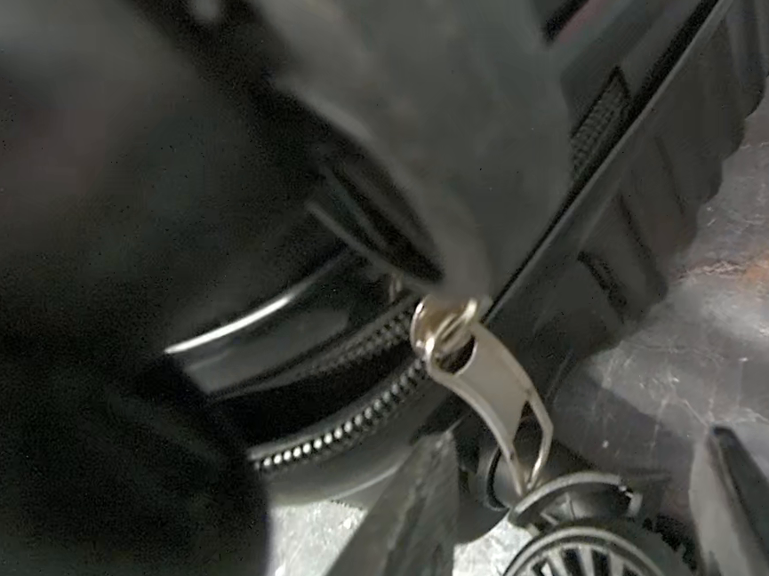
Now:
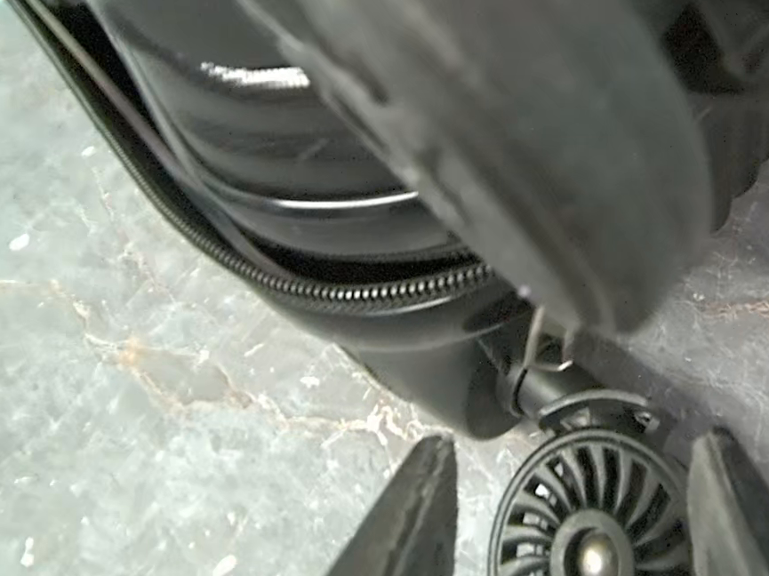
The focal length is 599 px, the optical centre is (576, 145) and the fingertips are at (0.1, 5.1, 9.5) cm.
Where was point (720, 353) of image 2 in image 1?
[678, 318]
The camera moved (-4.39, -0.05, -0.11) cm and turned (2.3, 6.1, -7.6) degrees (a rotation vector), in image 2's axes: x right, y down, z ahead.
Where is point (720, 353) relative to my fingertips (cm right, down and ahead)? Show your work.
In image 1: (678, 318)
Lens distortion: small
Without the rotation = (678, 318) rotated by (-2.3, -6.1, 7.6) degrees = (589, 350)
Shift in x = 589 - 720 = -131 px
Pixels from centre = 589 - 576 = 13 px
Depth = (focal length × move right - pixels from centre × move ahead) / shift = (599 × (-4.39) - 13 × (-0.11)) / (-131) = (-2629.61 - (-1.43)) / (-131) = -2628.18 / (-131) = 20.1 cm
Right of the camera ≈ 4.8 cm
Down from the camera ≈ 6.5 cm
Offset = (right, down, depth) - fingertips = (4.8, 6.5, 20.1) - (0.1, 5.1, 9.5) = (4.7, 1.4, 10.6) cm
Would closing now pinch that exact spot? no
